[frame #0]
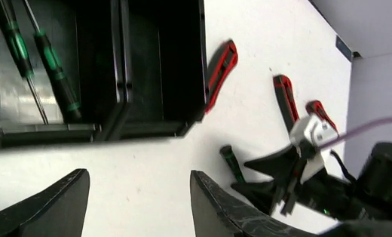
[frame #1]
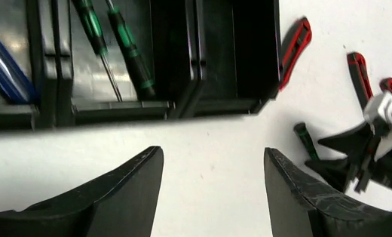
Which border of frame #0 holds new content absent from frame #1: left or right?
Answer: Right.
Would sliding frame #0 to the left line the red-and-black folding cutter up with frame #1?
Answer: No.
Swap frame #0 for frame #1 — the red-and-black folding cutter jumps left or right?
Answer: Right.
